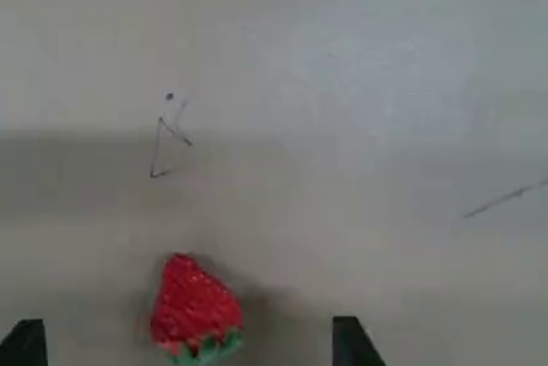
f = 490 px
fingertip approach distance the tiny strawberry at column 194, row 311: 6 millimeters
